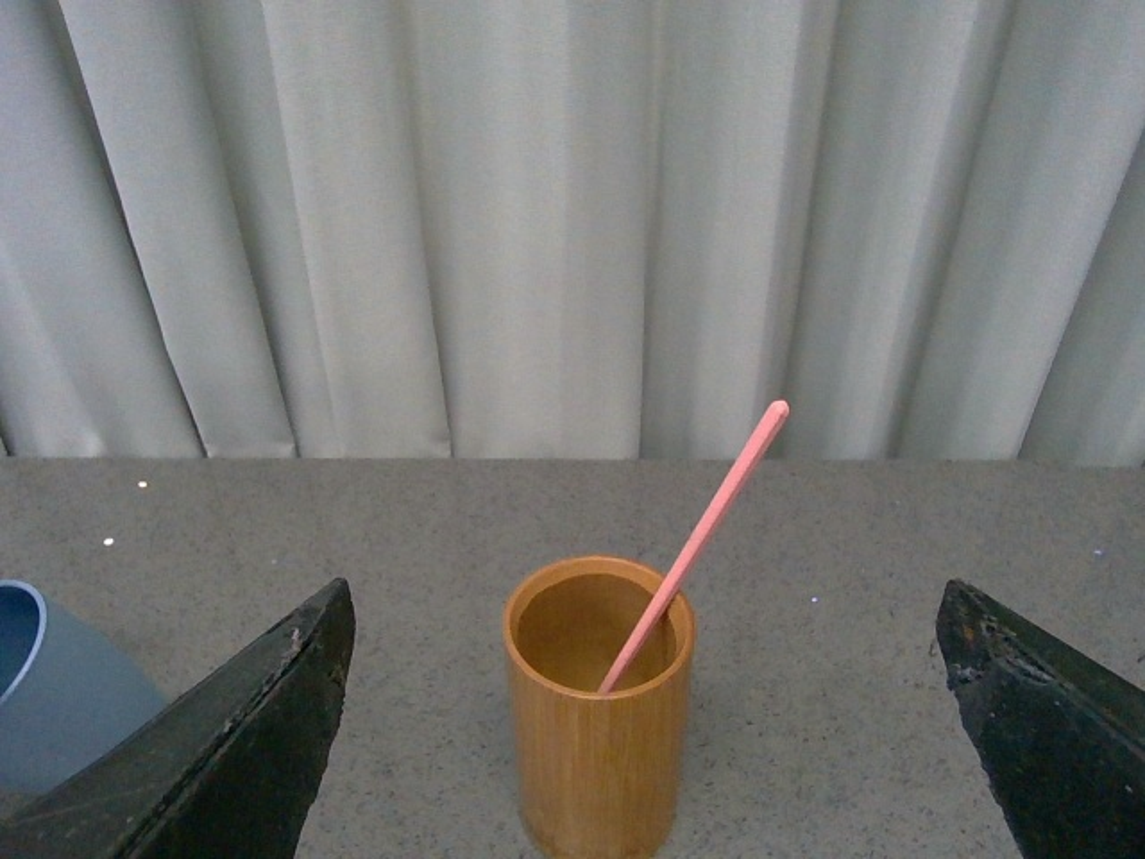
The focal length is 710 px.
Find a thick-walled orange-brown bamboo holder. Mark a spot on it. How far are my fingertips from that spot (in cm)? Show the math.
Where the fingertips would meet: at (629, 598), depth: about 10.0 cm
Thick-walled orange-brown bamboo holder: at (598, 756), depth: about 28.3 cm
Ahead = object depth - fingertip depth = 28.3 - 10.0 = 18.3 cm
Right of the fingertips: about 0.2 cm
Down from the fingertips: about 10.4 cm
Straight-line distance = sqrt(ahead^2 + right^2 + down^2) = sqrt(18.3^2 + 0.2^2 + 10.4^2) = 21.0 cm
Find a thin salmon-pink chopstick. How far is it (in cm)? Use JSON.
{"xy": [777, 412], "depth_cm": 28.5}
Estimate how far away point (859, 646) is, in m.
0.448
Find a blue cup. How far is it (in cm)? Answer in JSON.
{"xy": [74, 697], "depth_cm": 31.8}
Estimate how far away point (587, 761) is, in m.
0.286
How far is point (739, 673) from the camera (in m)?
0.430
